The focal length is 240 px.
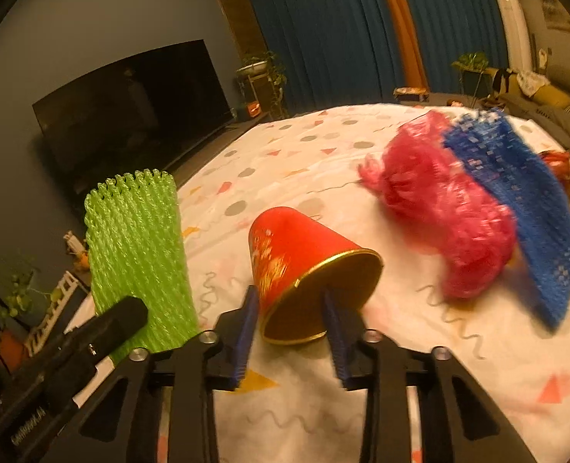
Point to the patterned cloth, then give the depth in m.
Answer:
[452,329], 0.113 m

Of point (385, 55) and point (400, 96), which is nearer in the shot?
point (400, 96)

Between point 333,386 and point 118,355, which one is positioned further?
point 333,386

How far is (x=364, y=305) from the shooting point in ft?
0.46

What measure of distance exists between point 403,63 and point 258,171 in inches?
117.03

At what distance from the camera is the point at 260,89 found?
1969 millimetres

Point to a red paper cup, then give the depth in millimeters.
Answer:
(289, 249), 129 millimeters

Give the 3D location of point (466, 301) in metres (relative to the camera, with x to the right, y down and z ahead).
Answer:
(0.124, 0.048, 0.122)

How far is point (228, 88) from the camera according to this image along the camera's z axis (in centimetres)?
193.7

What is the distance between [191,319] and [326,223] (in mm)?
151

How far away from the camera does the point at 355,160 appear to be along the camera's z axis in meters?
0.31

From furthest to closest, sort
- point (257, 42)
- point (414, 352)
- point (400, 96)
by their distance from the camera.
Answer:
point (257, 42)
point (400, 96)
point (414, 352)

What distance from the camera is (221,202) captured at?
0.32 m

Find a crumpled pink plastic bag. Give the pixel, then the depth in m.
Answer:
(443, 222), 0.145 m

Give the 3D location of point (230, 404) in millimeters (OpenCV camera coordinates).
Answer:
(-36, 111, 121)

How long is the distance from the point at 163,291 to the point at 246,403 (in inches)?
3.41

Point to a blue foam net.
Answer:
(520, 214)

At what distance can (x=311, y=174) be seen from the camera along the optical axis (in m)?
0.31

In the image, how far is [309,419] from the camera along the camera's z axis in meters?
0.10

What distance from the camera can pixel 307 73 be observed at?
2641 mm

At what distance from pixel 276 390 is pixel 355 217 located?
16.4cm
